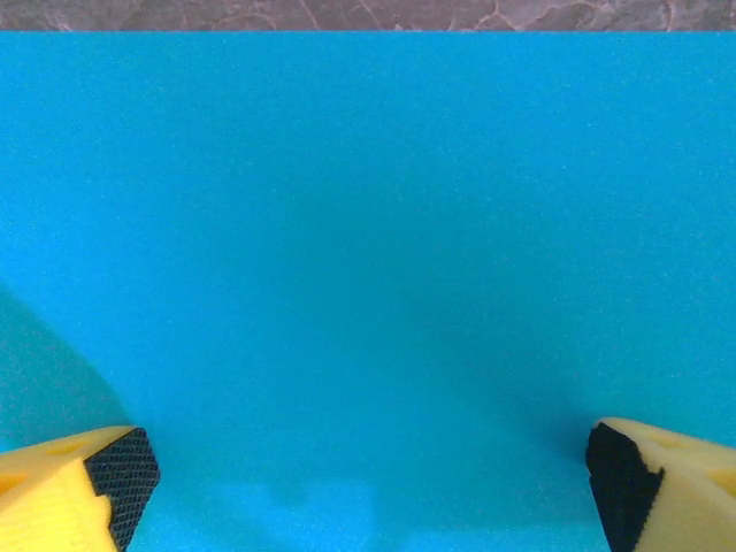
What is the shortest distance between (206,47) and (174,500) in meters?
0.092

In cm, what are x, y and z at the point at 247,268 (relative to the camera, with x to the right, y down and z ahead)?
(-2.3, -0.2, 9.0)

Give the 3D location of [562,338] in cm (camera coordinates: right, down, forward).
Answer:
(4.1, 1.3, 9.3)

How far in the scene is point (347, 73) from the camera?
8.7 cm

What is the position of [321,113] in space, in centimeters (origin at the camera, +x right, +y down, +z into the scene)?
(-0.8, -3.2, 8.8)

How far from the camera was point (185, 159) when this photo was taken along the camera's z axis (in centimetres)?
8.8

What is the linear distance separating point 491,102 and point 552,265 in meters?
0.034

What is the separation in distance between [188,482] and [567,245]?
9.2 cm

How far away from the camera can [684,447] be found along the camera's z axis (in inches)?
2.87

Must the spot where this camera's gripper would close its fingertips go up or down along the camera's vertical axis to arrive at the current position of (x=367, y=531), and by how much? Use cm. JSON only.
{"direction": "down", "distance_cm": 2.0}

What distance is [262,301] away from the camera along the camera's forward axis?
9.1 centimetres

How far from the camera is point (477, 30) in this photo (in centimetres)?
8.7

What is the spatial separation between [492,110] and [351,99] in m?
0.028

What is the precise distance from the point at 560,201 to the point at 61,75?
10.0 cm

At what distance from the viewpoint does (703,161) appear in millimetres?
90

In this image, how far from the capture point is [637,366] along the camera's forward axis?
0.306 feet

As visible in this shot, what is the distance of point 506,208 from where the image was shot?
90 millimetres

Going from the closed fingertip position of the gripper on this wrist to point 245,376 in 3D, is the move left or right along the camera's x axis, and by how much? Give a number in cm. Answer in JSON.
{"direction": "left", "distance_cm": 2.5}

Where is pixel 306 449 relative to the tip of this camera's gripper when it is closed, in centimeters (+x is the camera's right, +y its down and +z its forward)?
(-1.3, 0.1, 0.0)

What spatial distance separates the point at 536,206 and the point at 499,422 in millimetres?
45

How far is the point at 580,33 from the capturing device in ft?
0.286

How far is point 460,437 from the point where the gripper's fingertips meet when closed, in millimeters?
19
